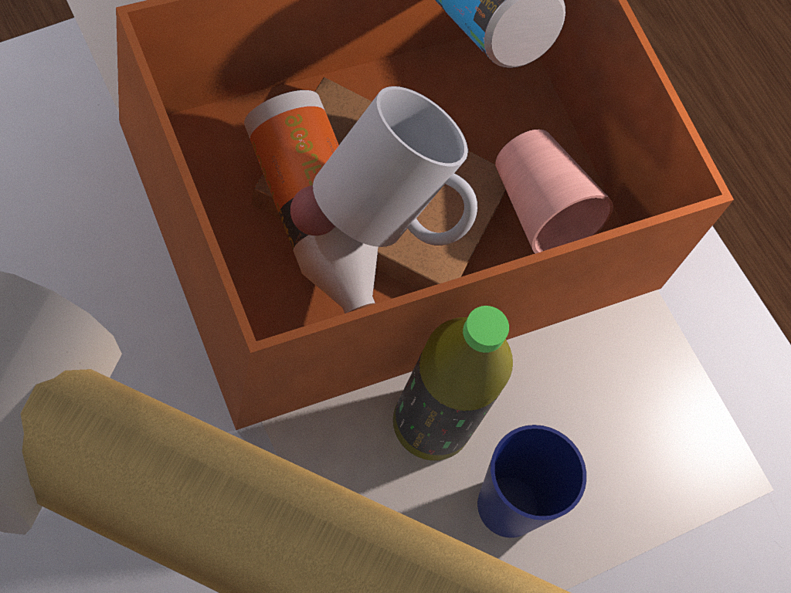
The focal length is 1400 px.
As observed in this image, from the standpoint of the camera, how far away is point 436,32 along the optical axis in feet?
4.230

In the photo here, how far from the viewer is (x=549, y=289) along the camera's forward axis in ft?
3.662

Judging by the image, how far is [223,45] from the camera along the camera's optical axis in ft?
3.832

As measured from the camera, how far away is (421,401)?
3.473 ft

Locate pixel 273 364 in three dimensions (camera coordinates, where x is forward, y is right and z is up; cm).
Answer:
(101.8, -8.9, -5.0)

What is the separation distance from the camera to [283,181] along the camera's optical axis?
113.5 cm

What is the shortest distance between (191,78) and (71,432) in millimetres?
605

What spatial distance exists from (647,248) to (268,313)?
1.038ft

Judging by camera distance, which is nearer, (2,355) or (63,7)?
(2,355)

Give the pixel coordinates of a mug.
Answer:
(392,174)

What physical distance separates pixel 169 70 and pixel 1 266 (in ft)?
0.700

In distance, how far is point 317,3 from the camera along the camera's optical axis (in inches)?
45.90

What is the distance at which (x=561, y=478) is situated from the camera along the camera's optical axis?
3.594ft

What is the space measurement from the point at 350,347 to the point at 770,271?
120.3 centimetres

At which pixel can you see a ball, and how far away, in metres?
[309,214], 1.083 metres

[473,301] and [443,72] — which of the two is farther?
[443,72]

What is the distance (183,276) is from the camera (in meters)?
1.147

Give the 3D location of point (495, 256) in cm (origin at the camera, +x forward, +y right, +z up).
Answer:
(122.9, 8.8, 3.5)

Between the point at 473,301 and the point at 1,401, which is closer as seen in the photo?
the point at 1,401
